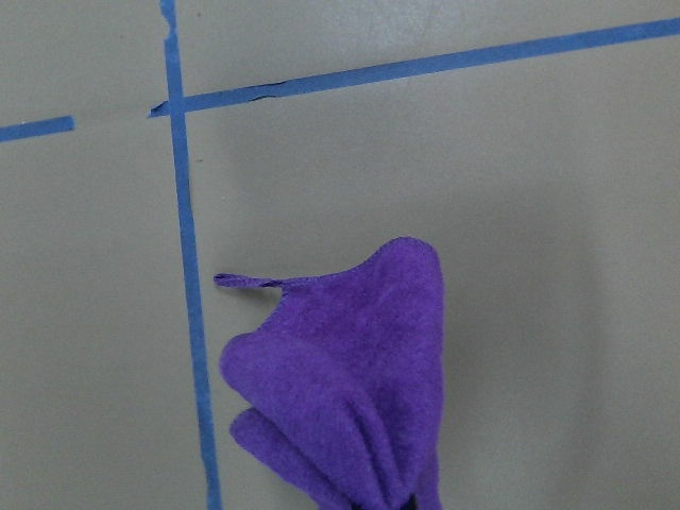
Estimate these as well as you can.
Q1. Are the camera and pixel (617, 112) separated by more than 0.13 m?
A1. Yes

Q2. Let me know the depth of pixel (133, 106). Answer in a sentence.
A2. I'd say 0.323 m.

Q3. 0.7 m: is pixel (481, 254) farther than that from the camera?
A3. No

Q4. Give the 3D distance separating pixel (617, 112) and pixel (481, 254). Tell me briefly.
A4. Just about 0.115 m.

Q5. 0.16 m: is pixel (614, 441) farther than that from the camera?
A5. Yes

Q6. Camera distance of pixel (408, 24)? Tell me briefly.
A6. Around 0.304 m.

